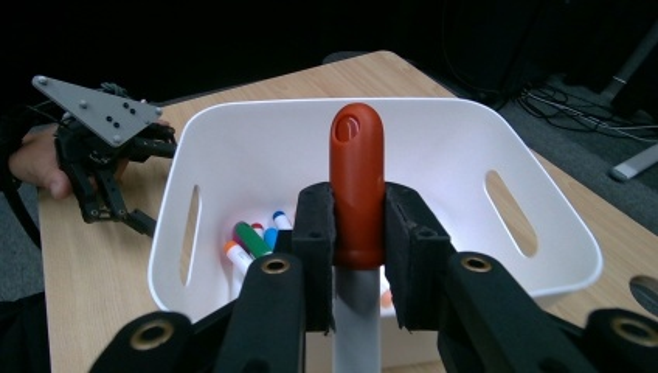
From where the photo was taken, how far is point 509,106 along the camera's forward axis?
1.75m

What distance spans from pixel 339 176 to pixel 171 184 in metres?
0.16

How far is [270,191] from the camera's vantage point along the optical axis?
351 mm

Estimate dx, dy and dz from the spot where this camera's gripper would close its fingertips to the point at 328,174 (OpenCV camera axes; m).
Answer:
(-0.009, -0.018, 0.233)

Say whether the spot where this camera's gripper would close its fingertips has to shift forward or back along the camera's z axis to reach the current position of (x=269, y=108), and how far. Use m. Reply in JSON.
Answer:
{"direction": "forward", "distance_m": 0.165}

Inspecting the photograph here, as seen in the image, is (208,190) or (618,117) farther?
(618,117)

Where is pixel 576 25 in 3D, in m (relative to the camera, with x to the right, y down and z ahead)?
(1.208, -0.782, 1.630)

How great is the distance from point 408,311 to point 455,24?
1.70 m

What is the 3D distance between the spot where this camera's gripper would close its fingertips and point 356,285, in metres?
0.03

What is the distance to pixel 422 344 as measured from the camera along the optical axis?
23.4 cm

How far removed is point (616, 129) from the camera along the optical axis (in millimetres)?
1640

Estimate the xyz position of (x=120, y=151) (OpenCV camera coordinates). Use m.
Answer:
(-0.205, -0.034, 0.331)

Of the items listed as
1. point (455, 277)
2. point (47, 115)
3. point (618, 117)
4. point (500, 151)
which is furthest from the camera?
point (618, 117)

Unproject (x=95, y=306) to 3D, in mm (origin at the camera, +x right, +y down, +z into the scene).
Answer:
(-210, 109, 302)

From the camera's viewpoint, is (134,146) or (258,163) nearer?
(258,163)

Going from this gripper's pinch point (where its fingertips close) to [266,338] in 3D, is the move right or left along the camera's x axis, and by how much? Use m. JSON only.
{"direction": "left", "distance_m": 0.018}

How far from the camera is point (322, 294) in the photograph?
7.2 centimetres

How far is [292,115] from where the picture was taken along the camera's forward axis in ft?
0.94

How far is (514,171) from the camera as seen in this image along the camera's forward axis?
268 mm

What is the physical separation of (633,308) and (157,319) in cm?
44.4

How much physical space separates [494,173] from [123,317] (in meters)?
0.45

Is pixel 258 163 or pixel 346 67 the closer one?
pixel 258 163

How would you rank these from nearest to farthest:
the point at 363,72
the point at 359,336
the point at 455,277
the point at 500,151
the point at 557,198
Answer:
the point at 455,277, the point at 359,336, the point at 557,198, the point at 500,151, the point at 363,72

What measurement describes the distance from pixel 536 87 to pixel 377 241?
2.19 metres

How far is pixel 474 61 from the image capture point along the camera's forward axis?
1568 mm

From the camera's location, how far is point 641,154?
4.885 ft

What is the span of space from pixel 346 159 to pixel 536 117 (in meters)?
1.95
